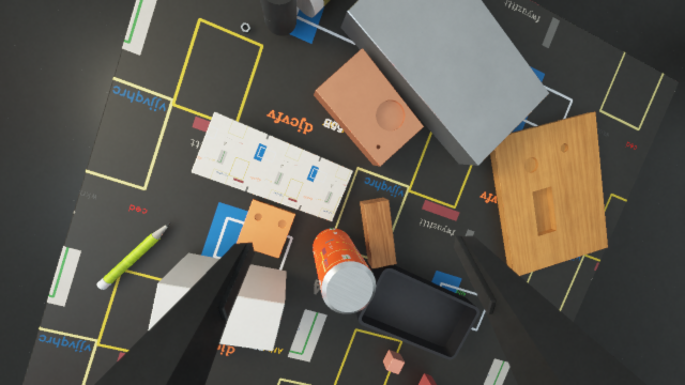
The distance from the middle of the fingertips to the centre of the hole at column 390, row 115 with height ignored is 12.4 cm.
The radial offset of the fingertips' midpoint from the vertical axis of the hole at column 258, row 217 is 8.3 cm.
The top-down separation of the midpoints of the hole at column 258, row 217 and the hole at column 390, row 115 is 20.7 cm.
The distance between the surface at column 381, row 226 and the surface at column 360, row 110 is 14.9 cm.
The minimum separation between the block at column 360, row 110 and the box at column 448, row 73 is 0.9 cm.
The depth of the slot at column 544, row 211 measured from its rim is 1.0 cm.
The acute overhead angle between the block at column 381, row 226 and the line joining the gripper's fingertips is 84 degrees.
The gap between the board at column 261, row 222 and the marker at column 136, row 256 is 8.2 cm.
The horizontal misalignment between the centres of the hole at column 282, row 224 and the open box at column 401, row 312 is 22.8 cm.
